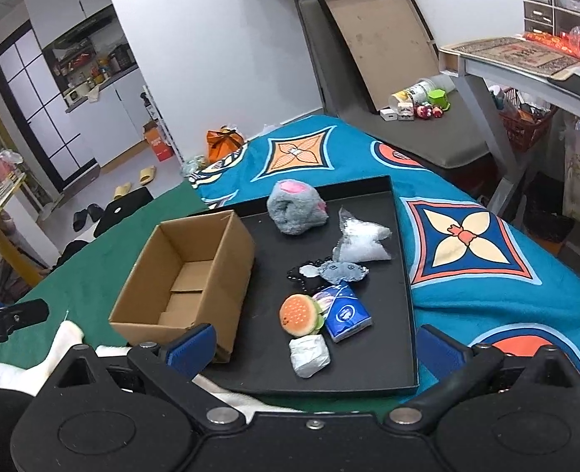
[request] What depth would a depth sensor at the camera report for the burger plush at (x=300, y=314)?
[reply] 36.3 centimeters.
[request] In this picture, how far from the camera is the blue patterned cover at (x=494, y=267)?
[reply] 35.0 centimeters.
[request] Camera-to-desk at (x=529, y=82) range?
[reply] 26.8 centimeters.
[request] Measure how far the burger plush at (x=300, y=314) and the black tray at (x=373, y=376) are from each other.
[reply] 11.3 centimeters.
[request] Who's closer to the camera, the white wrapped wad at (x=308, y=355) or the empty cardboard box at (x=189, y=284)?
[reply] The white wrapped wad.
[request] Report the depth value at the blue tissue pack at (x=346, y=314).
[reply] 35.7 centimeters.
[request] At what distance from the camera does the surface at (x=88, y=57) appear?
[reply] 213.5 centimeters.
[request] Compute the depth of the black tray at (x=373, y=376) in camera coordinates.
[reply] 31.2 centimeters.
